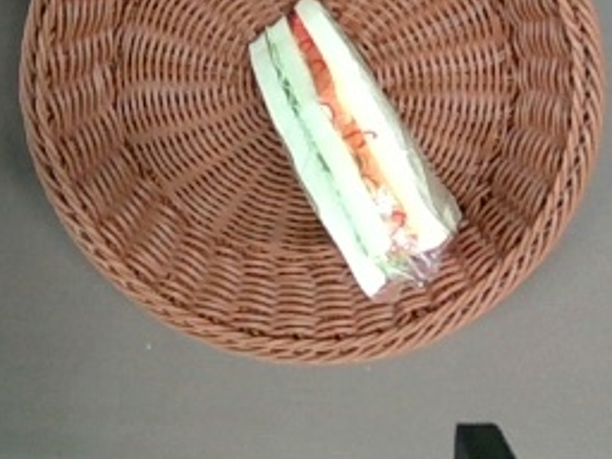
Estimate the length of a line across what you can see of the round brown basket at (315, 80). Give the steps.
Physical size: about 29.1 cm
Edges: (20, 80), (603, 80)
Size in pixels = 603 - 20 = 583 px
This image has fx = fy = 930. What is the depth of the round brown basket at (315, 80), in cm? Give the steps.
Distance from the camera = focal length * physical size / size in pixels = 930 * 29.1 / 583 = 46.4 cm
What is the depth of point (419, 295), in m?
0.50
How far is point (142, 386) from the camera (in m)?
0.57
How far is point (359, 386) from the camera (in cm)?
56.8
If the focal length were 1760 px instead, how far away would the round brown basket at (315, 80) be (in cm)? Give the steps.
Distance from the camera = focal length * physical size / size in pixels = 1760 * 29.1 / 583 = 87.8 cm
